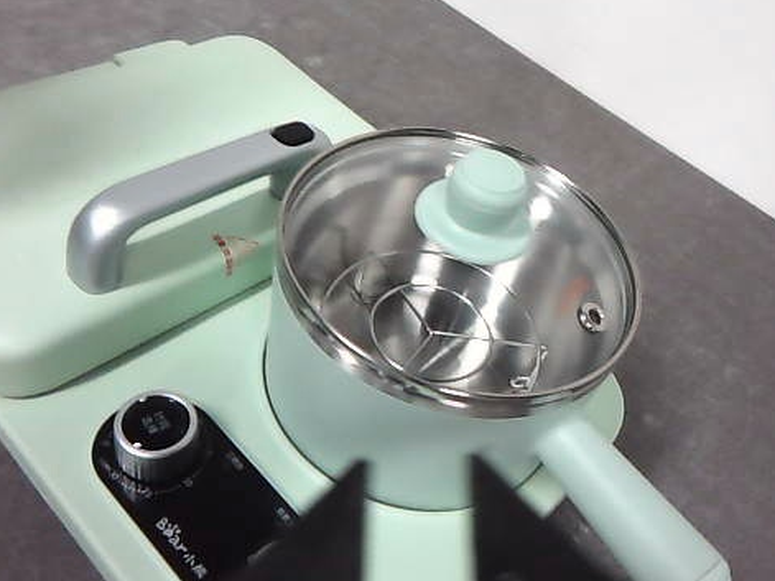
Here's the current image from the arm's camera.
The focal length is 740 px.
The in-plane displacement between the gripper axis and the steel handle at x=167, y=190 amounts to 10.9 centimeters left and 0.1 centimeters up.
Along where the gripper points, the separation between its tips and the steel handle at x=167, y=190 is 21.6 centimeters.
